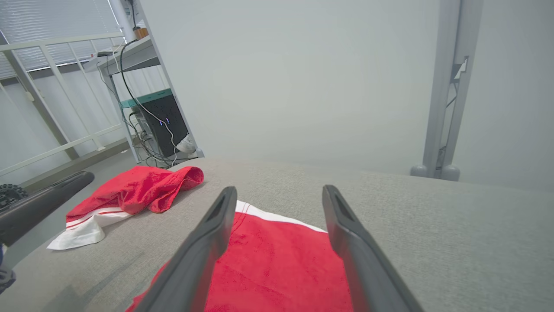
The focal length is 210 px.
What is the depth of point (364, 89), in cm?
56.1
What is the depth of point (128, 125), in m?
1.769
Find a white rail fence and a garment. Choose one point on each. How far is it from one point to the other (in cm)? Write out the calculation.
White rail fence: at (68, 40), depth ≈ 214.0 cm
Garment: at (145, 187), depth ≈ 39.2 cm
Gap in the image plane ≈ 242.7 cm
Depth gap = 214.0 − 39.2 = 174.8 cm
Straight-line distance = √(gap in the image plane² + depth gap²) = √(242.7² + 174.8²) = 299.1 cm
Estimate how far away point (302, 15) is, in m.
0.549
